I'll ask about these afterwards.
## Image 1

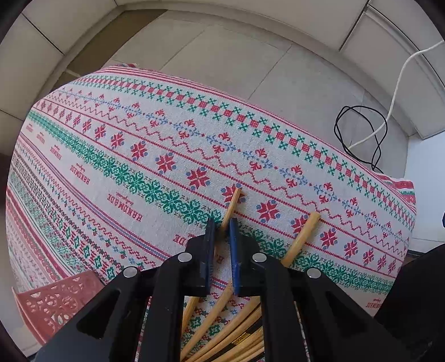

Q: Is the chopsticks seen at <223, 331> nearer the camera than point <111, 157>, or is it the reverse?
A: The chopsticks seen at <223, 331>.
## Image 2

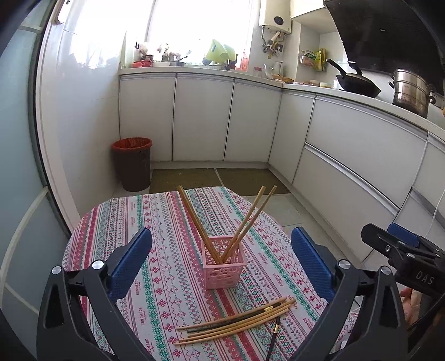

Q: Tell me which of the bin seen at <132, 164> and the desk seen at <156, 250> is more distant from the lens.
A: The bin.
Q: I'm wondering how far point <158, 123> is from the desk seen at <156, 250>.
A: About 950mm.
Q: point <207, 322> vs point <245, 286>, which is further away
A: Point <245, 286>.
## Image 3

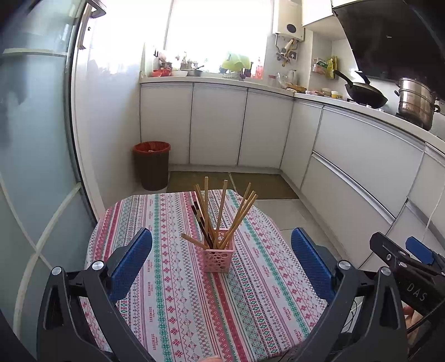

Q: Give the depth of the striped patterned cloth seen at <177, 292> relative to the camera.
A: About 342mm.
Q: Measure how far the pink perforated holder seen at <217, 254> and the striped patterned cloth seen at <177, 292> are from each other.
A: About 141mm.
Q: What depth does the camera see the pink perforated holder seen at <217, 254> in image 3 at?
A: About 371mm.
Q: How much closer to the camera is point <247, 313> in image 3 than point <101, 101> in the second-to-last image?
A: 355mm.
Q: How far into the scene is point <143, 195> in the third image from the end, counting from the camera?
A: About 130mm.
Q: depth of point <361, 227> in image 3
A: About 597mm.
